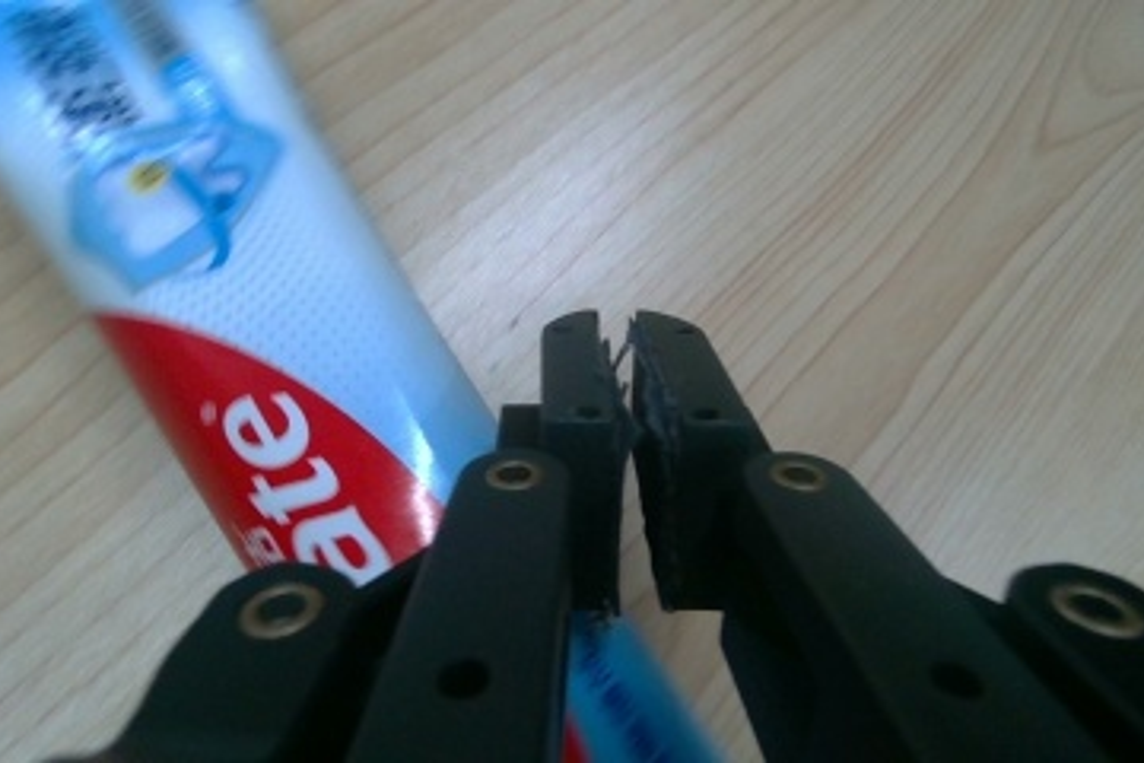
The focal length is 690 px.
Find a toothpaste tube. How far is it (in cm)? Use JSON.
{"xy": [119, 103], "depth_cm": 9.7}
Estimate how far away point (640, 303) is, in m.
0.135
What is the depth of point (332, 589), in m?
0.060
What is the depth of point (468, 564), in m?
0.062
